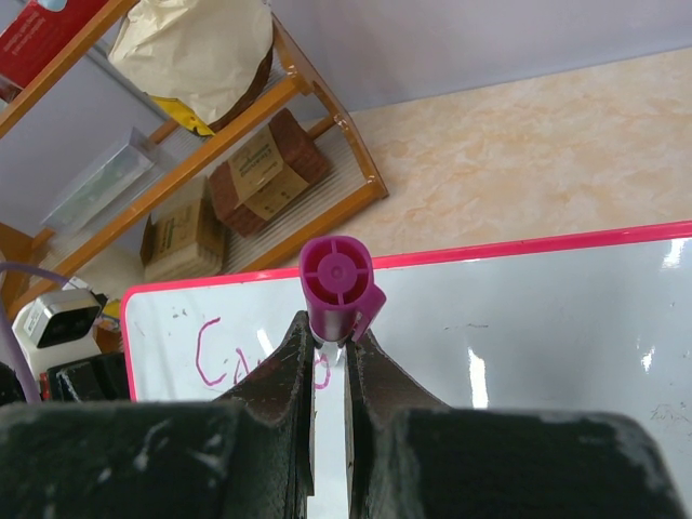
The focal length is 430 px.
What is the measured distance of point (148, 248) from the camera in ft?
1.917

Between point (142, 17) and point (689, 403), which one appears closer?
point (689, 403)

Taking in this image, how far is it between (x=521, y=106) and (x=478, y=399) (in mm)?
366

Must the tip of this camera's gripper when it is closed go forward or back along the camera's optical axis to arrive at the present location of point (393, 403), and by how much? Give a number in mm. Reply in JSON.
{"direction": "back", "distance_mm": 73}

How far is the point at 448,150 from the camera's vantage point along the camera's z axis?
472 mm

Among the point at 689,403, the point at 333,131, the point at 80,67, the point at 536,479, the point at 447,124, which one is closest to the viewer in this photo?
the point at 536,479

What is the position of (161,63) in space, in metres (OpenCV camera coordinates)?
(-0.162, -0.176, 0.369)

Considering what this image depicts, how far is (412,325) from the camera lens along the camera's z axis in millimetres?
198

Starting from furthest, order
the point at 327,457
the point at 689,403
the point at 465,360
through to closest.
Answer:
the point at 327,457 → the point at 465,360 → the point at 689,403

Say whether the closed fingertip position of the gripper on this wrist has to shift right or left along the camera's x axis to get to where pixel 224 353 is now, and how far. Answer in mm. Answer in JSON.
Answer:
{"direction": "left", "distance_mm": 73}

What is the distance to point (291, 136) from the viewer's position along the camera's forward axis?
20.38 inches

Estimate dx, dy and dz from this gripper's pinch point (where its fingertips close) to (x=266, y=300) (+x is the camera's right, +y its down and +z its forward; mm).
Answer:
(-42, 1, 94)

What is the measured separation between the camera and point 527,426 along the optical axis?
3.4 cm

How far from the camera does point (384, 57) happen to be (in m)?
0.526

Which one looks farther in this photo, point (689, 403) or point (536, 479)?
point (689, 403)

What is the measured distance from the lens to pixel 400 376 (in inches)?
3.62

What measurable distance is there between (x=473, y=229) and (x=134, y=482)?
405 millimetres

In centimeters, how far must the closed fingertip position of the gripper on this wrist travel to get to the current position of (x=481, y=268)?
7.1

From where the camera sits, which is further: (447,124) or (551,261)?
(447,124)

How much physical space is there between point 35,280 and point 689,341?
25.45 inches

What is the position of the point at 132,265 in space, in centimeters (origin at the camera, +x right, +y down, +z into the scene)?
(-28.6, 0.3, 56.4)

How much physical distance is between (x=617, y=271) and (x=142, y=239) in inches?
22.29

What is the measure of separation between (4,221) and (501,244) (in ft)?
2.375

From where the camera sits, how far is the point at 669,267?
0.146 metres

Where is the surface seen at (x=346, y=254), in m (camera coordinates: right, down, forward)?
(0.000, -0.002, 0.082)

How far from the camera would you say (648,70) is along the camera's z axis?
0.383 meters

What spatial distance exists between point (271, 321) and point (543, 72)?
1.350 feet
